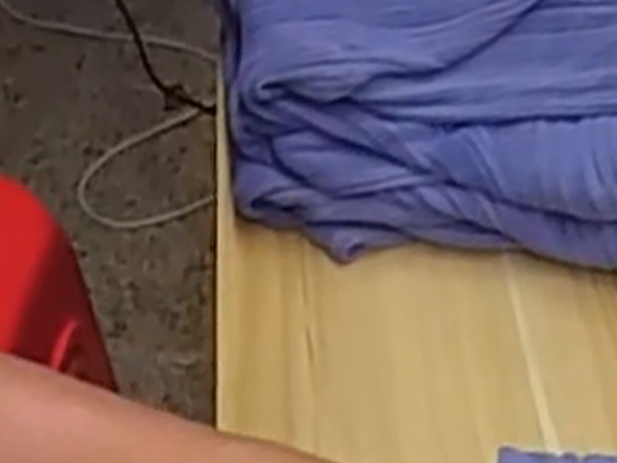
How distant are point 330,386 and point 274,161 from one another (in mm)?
107

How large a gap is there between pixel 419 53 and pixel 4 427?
0.313 metres

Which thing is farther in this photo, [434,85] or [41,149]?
[41,149]

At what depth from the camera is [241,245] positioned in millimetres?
696

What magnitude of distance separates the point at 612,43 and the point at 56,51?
1393 millimetres

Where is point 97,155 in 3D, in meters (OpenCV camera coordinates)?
(-0.272, -0.098, 1.805)

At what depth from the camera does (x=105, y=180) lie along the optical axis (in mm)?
1763

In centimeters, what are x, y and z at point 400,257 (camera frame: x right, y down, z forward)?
(4.4, 1.2, 67.3)

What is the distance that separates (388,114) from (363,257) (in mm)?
72

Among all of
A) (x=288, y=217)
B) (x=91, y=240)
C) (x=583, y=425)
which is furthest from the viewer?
(x=91, y=240)

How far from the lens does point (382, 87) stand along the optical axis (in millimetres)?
648

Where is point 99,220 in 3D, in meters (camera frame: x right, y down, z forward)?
(-0.254, -0.013, 1.704)

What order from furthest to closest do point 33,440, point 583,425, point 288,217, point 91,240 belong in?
point 91,240 > point 288,217 > point 583,425 > point 33,440

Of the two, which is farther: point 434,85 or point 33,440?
point 434,85

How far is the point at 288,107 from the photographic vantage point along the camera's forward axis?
0.646 meters

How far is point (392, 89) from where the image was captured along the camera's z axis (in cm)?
65.0

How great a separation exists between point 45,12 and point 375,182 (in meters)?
1.469

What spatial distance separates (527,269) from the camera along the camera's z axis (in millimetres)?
658

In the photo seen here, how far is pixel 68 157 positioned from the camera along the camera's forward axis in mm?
1815

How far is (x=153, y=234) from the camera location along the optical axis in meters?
1.689

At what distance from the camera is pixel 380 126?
648 millimetres

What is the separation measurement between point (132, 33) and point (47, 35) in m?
0.123

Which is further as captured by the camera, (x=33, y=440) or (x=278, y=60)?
(x=278, y=60)
